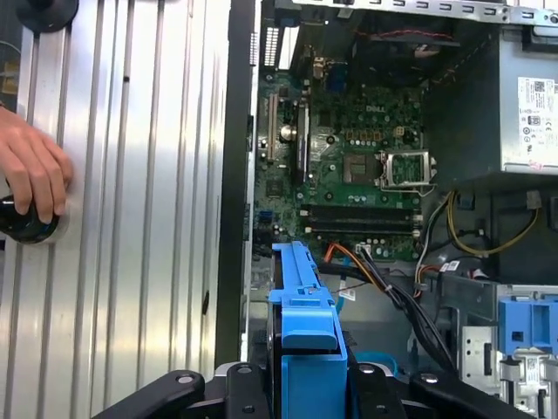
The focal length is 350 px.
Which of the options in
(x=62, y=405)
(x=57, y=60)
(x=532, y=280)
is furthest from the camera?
(x=57, y=60)

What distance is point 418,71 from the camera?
38.6 cm

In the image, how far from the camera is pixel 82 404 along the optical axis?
0.43m

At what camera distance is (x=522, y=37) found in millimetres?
331

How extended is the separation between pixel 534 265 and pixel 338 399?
0.40m

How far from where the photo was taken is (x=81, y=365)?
1.419 ft

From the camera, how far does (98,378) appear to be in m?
0.43

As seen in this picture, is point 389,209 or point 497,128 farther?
point 389,209

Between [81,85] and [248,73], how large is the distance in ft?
0.97

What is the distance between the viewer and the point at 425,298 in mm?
417

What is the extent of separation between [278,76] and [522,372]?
422 millimetres

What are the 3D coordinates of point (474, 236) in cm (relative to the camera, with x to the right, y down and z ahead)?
(27.2, 3.0, 47.4)

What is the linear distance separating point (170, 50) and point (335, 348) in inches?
18.80

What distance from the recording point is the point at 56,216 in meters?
0.42

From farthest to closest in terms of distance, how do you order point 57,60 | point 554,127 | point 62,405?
point 57,60 → point 62,405 → point 554,127

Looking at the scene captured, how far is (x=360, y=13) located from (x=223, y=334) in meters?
0.31

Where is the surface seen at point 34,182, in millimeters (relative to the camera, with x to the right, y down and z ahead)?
(-275, -37, 386)

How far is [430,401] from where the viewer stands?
10.5 cm

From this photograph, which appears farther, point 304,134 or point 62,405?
point 62,405

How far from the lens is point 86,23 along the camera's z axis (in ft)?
1.53

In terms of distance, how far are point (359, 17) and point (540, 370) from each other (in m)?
0.36

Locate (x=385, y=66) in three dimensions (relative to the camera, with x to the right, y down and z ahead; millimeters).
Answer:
(118, -161, 374)
